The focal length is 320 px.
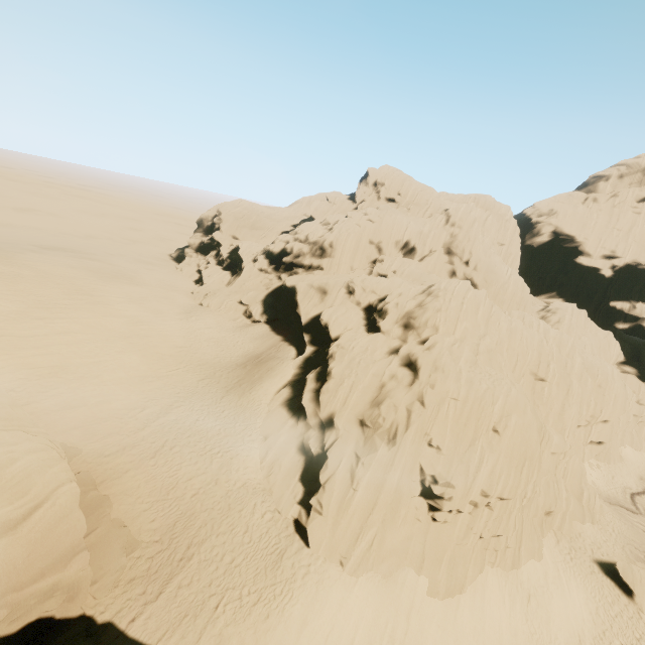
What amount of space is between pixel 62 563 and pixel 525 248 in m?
67.8

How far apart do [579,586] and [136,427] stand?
3168 centimetres

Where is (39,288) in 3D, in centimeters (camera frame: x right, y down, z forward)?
(-2611, -312, 2978)

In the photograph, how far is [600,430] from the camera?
116ft

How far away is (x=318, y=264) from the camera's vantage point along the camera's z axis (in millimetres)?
44188

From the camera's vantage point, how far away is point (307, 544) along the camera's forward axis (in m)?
16.7

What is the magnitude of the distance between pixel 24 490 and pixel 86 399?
33.0 feet

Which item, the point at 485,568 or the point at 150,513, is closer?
the point at 150,513

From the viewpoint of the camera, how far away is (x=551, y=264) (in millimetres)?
55375

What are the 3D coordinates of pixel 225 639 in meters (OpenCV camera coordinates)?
(-3.96, 12.91, 13.13)

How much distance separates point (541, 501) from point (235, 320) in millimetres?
36861

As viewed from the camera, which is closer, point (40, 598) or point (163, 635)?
point (40, 598)

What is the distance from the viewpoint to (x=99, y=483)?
1731 centimetres

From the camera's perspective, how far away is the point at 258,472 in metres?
20.8

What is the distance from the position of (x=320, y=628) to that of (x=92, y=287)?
36.9 metres

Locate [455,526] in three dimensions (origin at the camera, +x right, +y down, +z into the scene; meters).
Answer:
(7.63, 11.75, 18.56)

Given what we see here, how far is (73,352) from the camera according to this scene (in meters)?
24.3

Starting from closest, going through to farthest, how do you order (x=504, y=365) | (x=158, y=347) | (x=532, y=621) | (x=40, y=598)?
(x=40, y=598) → (x=532, y=621) → (x=504, y=365) → (x=158, y=347)

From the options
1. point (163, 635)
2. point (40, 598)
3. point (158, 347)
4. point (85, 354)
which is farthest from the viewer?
point (158, 347)

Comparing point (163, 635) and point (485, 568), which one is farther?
point (485, 568)

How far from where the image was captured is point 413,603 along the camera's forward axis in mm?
16203

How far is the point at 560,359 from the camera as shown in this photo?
3291cm

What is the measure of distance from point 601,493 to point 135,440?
137 ft
